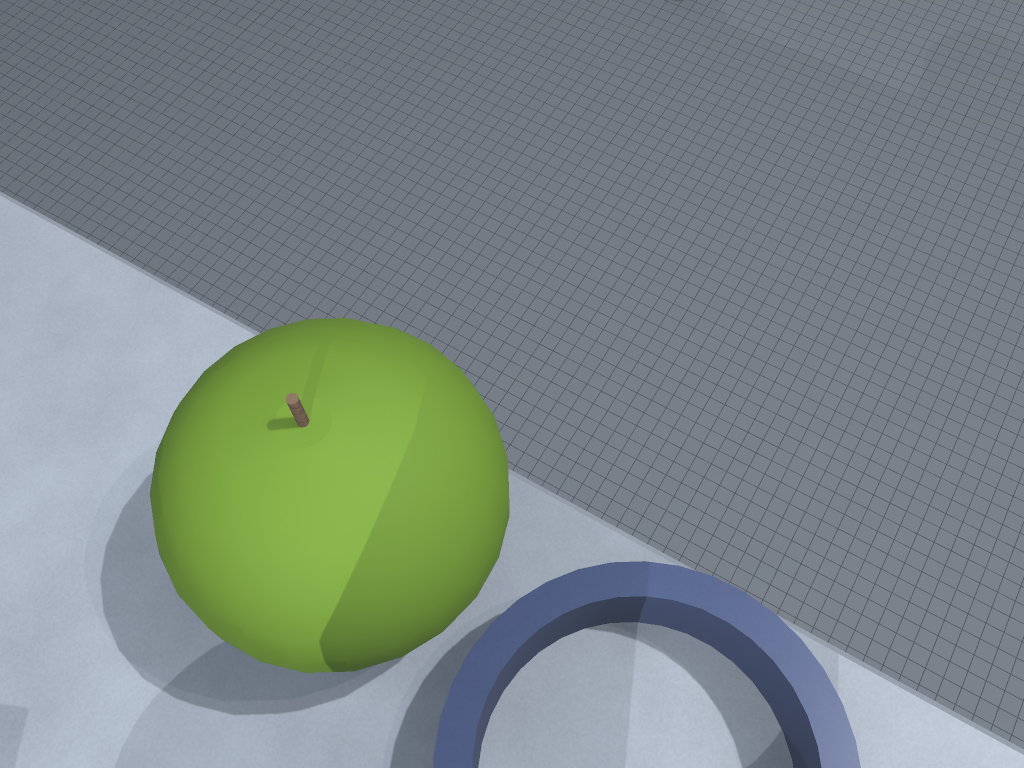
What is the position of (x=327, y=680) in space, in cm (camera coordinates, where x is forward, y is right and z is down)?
(24.7, -4.6, 7.5)

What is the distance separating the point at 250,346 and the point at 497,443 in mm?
59

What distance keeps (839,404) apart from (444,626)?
828 millimetres

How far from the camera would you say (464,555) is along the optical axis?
0.676 ft

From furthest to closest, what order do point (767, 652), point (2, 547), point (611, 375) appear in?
point (611, 375)
point (2, 547)
point (767, 652)

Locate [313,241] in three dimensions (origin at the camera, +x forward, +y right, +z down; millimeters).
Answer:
(1077, -218, -157)

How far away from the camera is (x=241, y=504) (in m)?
0.193

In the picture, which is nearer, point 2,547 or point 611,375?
point 2,547

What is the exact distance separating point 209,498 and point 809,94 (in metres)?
1.116

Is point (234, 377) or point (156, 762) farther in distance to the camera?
point (156, 762)

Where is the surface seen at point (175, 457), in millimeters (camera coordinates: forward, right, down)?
(204, -70, 15)

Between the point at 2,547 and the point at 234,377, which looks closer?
the point at 234,377

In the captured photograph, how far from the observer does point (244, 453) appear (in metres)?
0.195

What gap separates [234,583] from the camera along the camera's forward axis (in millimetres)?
195

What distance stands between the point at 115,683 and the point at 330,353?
110 millimetres

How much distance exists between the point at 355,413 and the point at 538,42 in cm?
110.4

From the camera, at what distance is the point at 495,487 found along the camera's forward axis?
214 millimetres

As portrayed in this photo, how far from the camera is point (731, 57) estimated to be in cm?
119.5

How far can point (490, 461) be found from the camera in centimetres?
21.5

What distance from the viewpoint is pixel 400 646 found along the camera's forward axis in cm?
21.0

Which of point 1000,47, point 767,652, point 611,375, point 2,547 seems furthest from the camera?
point 1000,47

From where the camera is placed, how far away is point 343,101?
1.173 metres
